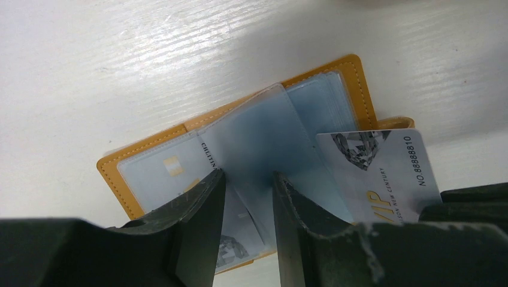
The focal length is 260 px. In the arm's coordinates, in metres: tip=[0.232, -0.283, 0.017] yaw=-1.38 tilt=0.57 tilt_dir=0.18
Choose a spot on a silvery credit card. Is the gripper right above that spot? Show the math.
Silvery credit card: at (378, 162)
Going straight down, the gripper lands at: (249, 175)
Offset right in the picture: about 0.060 m
Offset up in the picture: about 0.018 m
Picture right, in the arm's axes = (cos(yaw), sin(yaw)) = (cos(-1.38), sin(-1.38)) = (0.190, -0.982)
Picture up, in the arm's axes = (-sin(yaw), cos(yaw)) = (0.982, 0.190)
Move = offset right * picture right + offset up * picture up = 0.060 * (0.190, -0.982) + 0.018 * (0.982, 0.190) = (0.029, -0.056) m
Goal = tip + move = (0.232, -0.283) + (0.029, -0.056) = (0.261, -0.339) m
Length of the move = sqrt(0.029^2 + (-0.056)^2) = 0.063 m
Lined up (within 0.02 m)? 0.063 >= 0.02, so no
